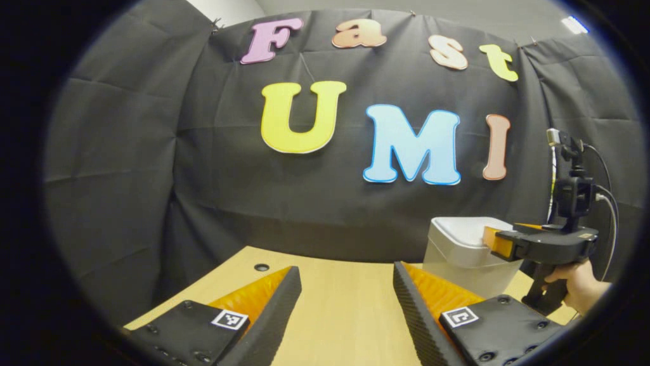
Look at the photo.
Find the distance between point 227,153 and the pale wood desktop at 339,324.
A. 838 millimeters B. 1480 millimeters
A
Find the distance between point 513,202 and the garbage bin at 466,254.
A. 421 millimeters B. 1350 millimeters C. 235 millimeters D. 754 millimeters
D
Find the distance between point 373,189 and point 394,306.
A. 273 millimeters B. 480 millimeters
B
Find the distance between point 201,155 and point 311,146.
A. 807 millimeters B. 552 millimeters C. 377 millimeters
B
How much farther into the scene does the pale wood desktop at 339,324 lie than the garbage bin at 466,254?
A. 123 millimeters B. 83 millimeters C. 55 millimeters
A
